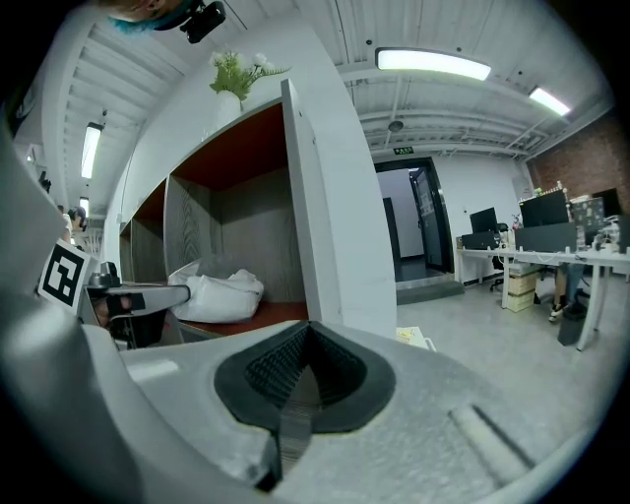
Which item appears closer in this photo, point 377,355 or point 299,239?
point 377,355

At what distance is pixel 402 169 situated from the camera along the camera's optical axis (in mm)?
2935

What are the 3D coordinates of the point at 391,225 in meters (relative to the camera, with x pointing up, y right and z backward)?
(0.551, 1.717, -3.123)

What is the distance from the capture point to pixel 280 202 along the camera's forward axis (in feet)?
0.886

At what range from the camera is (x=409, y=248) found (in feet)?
9.906

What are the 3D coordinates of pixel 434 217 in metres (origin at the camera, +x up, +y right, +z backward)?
(0.657, 2.359, -2.444)

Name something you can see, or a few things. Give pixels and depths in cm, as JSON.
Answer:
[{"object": "pack", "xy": [221, 293], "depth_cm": 18.2}]

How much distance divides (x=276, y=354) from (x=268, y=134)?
247 mm

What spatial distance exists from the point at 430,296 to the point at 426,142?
280.5 cm

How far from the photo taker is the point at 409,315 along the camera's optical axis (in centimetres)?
166.5

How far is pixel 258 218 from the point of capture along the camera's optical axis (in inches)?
11.14

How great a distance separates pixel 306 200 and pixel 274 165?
19.5cm

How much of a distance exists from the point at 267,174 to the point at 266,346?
30.1 centimetres

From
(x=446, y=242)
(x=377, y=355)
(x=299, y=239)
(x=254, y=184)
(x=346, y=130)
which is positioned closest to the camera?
(x=377, y=355)

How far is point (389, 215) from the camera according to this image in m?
3.116

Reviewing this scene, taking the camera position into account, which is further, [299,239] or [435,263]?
[435,263]

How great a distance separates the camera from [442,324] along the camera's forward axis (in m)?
1.293

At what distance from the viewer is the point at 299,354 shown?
0.091 meters
